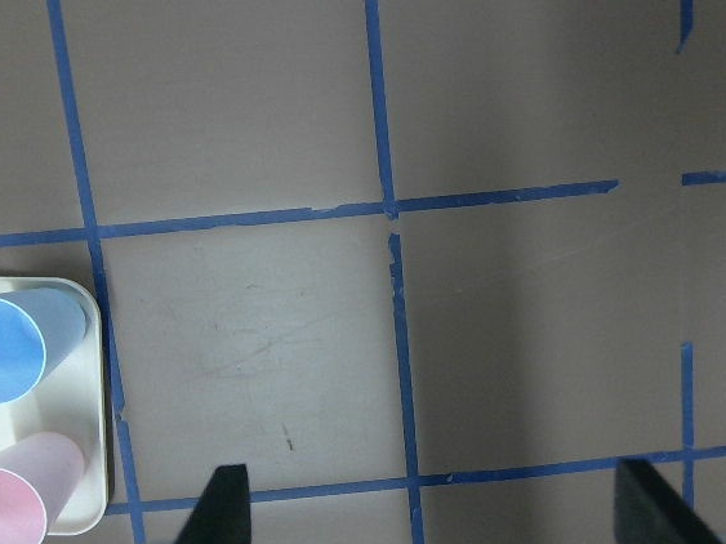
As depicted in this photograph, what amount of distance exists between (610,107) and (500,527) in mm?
368

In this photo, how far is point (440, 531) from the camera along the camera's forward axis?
526 millimetres

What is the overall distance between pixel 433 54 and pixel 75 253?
32.5 cm

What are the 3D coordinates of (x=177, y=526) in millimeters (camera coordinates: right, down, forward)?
(-160, 220, 526)

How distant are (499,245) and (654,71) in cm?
18.2

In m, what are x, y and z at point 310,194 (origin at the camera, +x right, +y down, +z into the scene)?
(-0.042, -0.062, 0.478)

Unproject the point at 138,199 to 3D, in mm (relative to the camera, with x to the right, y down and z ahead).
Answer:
(-177, -58, 479)

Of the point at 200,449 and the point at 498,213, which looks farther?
the point at 200,449

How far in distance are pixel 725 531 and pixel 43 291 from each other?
609 mm

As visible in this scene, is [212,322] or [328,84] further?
[212,322]

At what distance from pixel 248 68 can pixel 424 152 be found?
151 millimetres

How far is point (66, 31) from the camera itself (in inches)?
18.02

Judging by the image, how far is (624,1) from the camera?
451 millimetres

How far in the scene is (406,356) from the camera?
0.500 metres

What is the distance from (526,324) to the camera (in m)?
0.495

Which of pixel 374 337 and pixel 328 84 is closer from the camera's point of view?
pixel 328 84

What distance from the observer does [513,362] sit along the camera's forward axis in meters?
0.500

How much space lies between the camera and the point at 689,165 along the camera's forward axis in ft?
1.549

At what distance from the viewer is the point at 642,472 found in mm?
134

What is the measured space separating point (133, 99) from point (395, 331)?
27.6 centimetres

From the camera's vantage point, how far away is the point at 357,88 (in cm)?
46.3
